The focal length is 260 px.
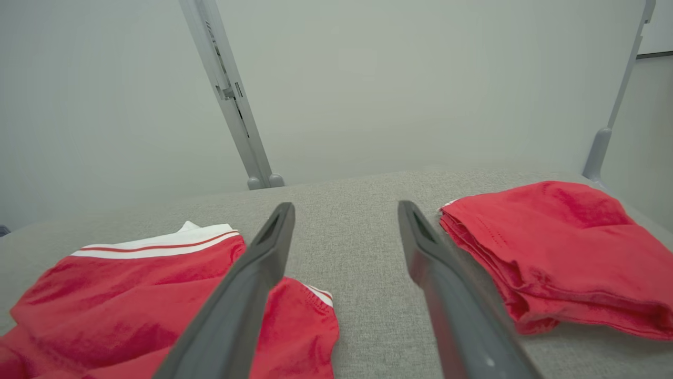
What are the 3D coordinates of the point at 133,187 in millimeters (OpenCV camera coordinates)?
(-630, -3, 799)

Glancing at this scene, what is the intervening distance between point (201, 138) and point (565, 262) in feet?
2.568

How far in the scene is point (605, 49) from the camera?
582 mm

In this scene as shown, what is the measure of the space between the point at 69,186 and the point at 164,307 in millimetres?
955

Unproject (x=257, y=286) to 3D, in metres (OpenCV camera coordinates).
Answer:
(-0.021, 0.028, 0.072)

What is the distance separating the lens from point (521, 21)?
0.562 m

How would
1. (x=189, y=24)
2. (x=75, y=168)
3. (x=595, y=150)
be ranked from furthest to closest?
(x=75, y=168) > (x=595, y=150) > (x=189, y=24)

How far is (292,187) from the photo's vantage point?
0.425 m

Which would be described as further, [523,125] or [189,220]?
[523,125]

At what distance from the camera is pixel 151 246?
272 mm

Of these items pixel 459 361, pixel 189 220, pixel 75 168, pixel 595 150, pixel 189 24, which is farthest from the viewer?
pixel 75 168

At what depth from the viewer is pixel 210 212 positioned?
0.386 m

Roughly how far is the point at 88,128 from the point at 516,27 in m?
1.136

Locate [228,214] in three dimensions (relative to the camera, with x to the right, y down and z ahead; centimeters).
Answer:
(-15.0, 3.8, 36.9)

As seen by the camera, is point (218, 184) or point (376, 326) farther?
point (218, 184)

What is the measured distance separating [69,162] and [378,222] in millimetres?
979

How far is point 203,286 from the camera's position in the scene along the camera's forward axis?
0.205 metres

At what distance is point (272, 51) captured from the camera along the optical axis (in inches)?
23.76

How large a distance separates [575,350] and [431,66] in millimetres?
611

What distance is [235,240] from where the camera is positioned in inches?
11.42

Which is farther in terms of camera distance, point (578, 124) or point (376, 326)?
point (578, 124)

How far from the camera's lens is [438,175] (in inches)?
14.83

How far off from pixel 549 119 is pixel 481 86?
0.735 feet
